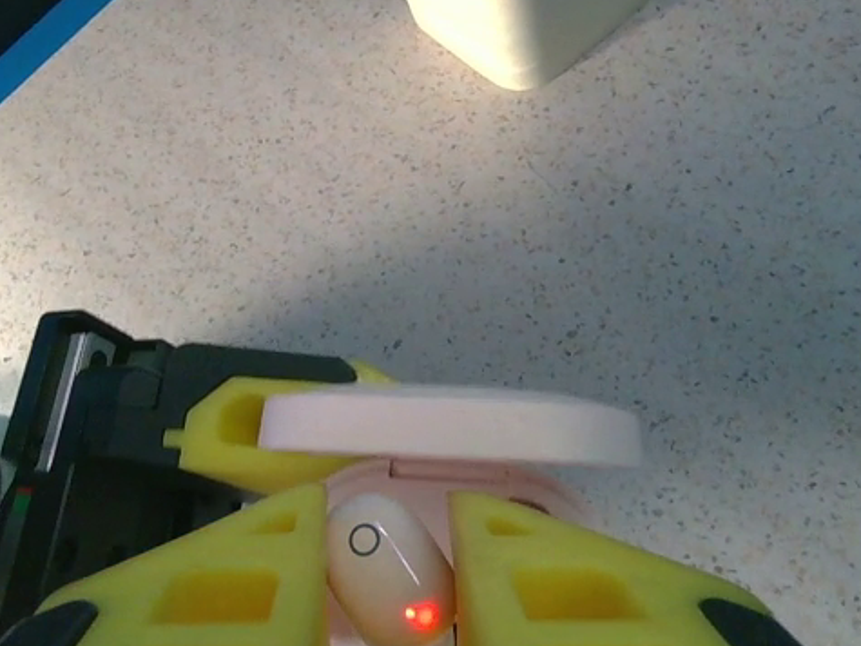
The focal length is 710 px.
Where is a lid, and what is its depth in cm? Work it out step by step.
Position in the image: (459, 423)
Endpoints: (264, 414), (639, 431)
Apparent size = √((639 - 264)² + (431 - 414)²) = 375 px
True size ≈ 5.4 cm
Distance = focal length × true size / apparent size = 710 × 5.4 / 375 = 10.2 cm
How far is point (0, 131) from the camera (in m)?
0.534
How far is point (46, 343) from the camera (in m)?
0.156
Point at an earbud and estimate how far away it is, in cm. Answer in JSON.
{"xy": [390, 574], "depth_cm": 8.0}
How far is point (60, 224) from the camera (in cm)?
46.9
